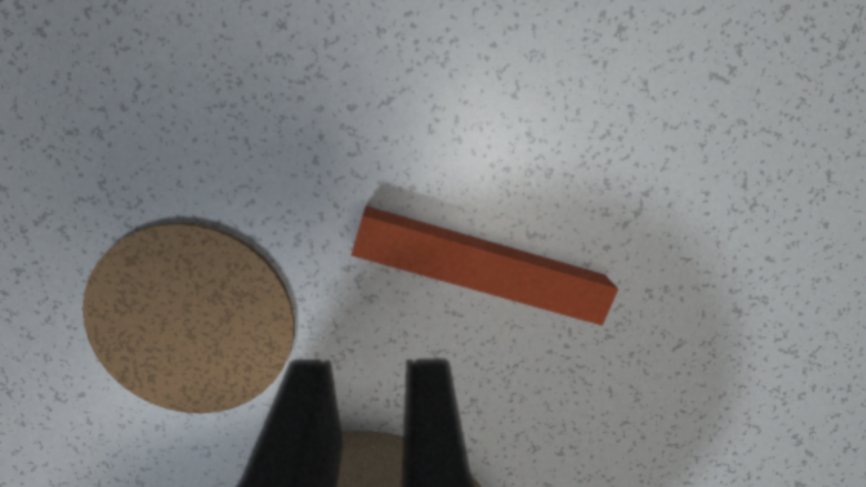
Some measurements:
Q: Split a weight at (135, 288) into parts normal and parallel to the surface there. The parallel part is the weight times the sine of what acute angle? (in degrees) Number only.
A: 0
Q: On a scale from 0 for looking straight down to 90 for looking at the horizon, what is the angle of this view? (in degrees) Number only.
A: 20
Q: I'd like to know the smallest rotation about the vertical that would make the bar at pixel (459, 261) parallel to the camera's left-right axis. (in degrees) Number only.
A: 17
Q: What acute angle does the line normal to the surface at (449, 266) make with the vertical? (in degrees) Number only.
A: 0
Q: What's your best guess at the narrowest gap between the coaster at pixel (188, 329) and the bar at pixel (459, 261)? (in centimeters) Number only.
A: 3.8
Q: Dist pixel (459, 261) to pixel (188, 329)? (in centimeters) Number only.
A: 12.9
